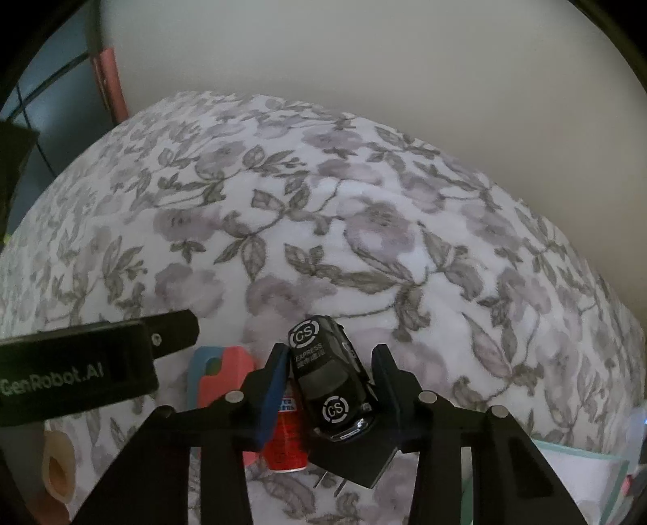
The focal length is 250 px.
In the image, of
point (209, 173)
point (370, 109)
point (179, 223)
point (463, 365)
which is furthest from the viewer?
point (370, 109)

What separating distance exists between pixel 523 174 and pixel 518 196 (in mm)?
40

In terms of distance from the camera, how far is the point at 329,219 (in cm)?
19.7

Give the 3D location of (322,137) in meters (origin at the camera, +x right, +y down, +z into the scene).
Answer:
(-0.006, -0.184, 0.272)

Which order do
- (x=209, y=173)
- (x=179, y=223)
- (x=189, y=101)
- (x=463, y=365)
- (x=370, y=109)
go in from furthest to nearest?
(x=189, y=101), (x=370, y=109), (x=209, y=173), (x=179, y=223), (x=463, y=365)

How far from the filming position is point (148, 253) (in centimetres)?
17.9

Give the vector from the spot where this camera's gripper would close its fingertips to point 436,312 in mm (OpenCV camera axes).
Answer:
(76, -17, 35)

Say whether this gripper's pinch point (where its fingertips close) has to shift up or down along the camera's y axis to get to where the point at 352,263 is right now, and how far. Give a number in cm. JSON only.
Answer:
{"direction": "up", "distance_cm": 5.2}

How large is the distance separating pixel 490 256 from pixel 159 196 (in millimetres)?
345

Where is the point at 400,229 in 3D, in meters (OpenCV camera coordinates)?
(0.058, -0.044, 0.190)

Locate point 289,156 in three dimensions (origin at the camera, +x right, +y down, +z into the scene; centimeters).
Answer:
(-4.2, -14.2, 24.8)

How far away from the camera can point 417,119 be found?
0.944 feet

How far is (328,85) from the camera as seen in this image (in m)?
0.315

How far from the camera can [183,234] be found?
189 millimetres

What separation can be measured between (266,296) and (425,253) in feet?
0.403

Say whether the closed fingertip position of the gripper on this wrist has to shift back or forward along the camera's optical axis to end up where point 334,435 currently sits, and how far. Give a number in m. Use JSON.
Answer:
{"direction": "back", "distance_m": 0.042}

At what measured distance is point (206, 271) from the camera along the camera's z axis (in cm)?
17.4

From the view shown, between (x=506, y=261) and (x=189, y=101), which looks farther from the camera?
(x=189, y=101)

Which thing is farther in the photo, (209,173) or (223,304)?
(209,173)

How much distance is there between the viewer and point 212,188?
0.221m

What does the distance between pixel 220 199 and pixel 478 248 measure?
24.6 centimetres

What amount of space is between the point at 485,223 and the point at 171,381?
306 mm

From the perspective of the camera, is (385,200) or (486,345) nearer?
(486,345)

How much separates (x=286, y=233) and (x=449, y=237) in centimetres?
13.9

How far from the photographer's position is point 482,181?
25.1cm

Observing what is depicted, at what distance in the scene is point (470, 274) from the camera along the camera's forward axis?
17.2 cm

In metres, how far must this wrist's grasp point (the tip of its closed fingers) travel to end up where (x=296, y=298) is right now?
0.052
